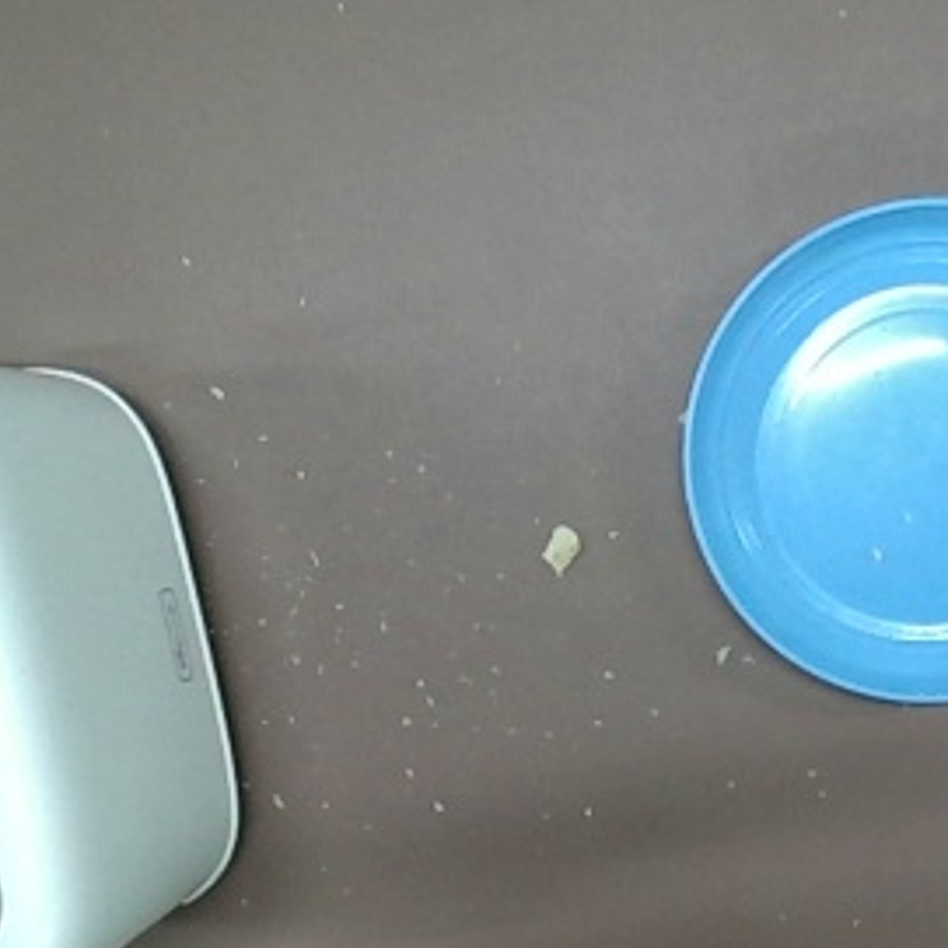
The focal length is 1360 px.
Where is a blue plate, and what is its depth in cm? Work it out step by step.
Location: (932, 411)
Endpoints: (934, 201), (934, 701)
Size in pixels = 701 − 201 = 500 px
True size ≈ 19.9 cm
Distance = focal length × true size ÷ size in pixels = 1360 × 19.9 ÷ 500 = 54.1 cm
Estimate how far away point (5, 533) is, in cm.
43.1
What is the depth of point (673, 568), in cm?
57.1
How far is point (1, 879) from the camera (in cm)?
43.1
